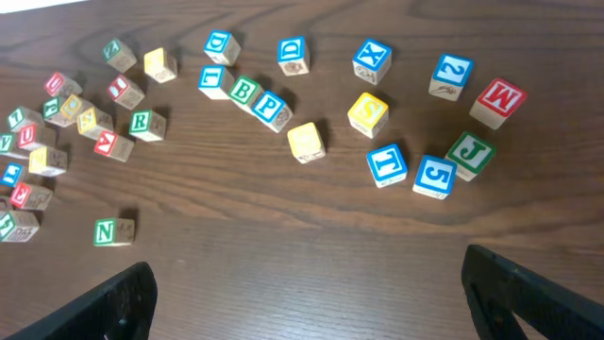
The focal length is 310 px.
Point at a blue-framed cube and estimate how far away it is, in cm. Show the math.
Position in the image: (384, 159)
Edges: (381, 147), (393, 182)
Span in the image = √((393 − 381)² + (182 − 147)²) = 37 px
Physical span ≈ 3.5 cm
Depth = focal length × physical span ÷ span in the image = 310 × 3.5 ÷ 37 = 29.3 cm
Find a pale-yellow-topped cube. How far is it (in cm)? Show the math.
Position in the image: (368, 113)
Edges: (358, 129), (380, 100)
Span in the image = √((380 − 358)² + (129 − 100)²) = 36 px
Physical span ≈ 3.6 cm
Depth = focal length × physical span ÷ span in the image = 310 × 3.6 ÷ 36 = 31.0 cm
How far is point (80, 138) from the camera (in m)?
0.45
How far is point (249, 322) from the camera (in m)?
0.31
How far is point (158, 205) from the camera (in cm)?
38.1
